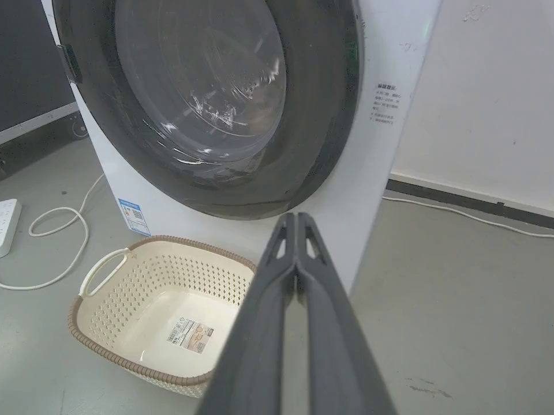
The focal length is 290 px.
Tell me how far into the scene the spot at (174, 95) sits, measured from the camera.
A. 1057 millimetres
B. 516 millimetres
B. 516 millimetres
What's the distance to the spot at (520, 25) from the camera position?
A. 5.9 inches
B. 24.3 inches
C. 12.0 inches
B. 24.3 inches
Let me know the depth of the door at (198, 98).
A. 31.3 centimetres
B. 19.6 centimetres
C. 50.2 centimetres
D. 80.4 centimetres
C. 50.2 centimetres
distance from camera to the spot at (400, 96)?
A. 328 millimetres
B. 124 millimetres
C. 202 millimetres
A. 328 millimetres
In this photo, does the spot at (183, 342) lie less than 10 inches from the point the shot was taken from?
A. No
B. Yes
A. No
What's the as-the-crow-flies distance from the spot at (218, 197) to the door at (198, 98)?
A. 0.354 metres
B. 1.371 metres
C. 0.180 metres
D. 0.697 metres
C. 0.180 metres
